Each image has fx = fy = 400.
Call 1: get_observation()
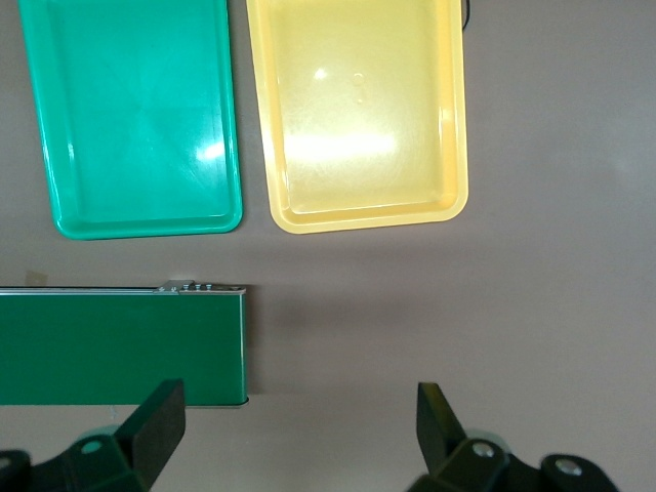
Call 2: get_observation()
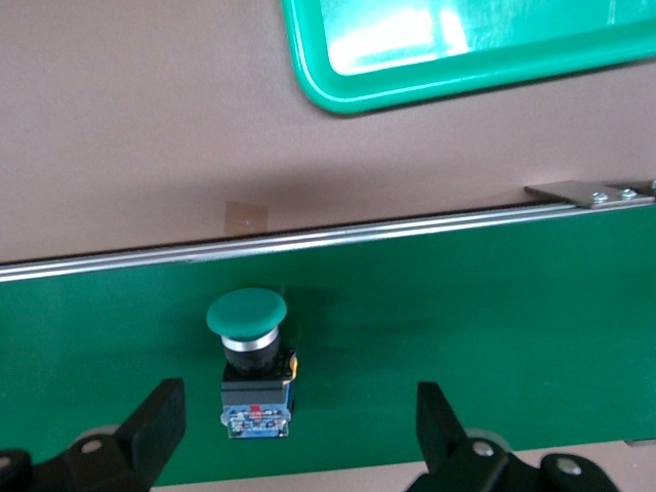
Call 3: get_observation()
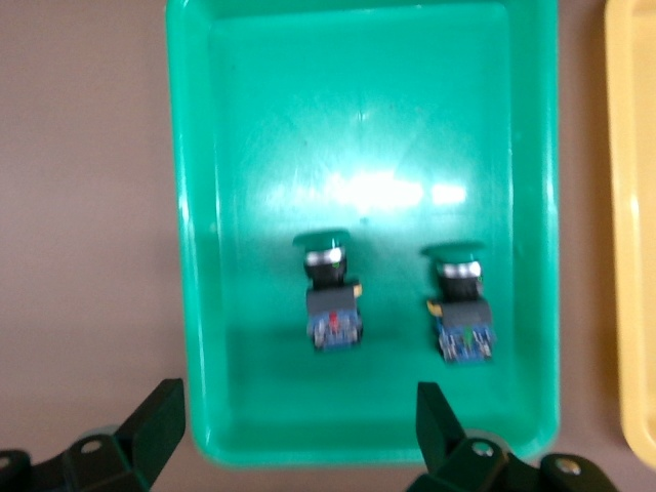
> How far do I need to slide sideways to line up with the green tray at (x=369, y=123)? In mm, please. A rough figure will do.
right: 40
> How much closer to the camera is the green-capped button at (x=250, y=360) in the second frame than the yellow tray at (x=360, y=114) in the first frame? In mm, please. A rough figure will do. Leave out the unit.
344
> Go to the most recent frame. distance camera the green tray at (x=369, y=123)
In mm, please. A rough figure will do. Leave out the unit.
282
